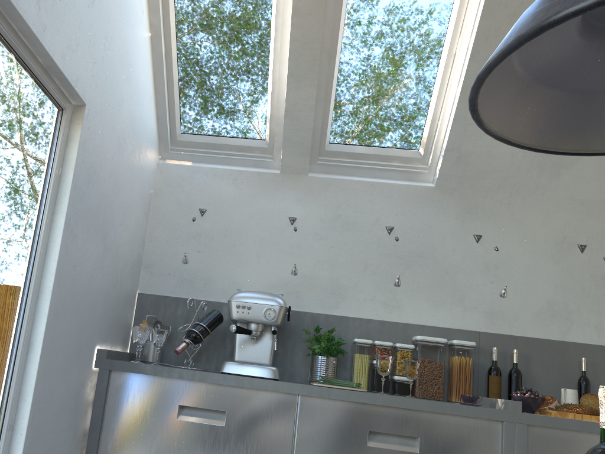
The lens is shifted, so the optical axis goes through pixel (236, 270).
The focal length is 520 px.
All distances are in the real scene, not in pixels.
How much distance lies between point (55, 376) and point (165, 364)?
85cm

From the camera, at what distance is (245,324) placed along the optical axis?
295 cm

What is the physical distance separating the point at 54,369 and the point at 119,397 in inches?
20.3

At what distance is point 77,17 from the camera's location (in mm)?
2086

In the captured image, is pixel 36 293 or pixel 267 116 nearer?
pixel 36 293

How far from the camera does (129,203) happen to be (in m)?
2.96

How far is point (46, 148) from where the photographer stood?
2.09 m

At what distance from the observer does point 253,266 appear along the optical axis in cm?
325

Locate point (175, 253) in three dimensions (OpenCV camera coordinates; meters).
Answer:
(-0.40, -0.11, 3.31)

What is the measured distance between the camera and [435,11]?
2847 millimetres

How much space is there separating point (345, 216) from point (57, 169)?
5.94ft

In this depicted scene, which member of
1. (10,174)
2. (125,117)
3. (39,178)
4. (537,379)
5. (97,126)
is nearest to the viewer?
(10,174)

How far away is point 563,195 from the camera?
3168mm

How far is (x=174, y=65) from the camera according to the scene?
10.5ft

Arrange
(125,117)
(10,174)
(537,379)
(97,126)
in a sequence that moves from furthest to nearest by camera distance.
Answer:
(537,379), (125,117), (97,126), (10,174)

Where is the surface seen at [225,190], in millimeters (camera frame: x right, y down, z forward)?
(-81, -523, 3363)

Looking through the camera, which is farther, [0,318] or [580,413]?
[580,413]

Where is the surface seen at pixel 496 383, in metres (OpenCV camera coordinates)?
(1.44, 0.63, 2.90)

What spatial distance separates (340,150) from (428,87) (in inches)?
24.8

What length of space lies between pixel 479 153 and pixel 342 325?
132 centimetres

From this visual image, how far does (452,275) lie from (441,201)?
472 millimetres

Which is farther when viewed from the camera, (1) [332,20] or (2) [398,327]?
(2) [398,327]

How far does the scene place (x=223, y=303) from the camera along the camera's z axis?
3.21 m
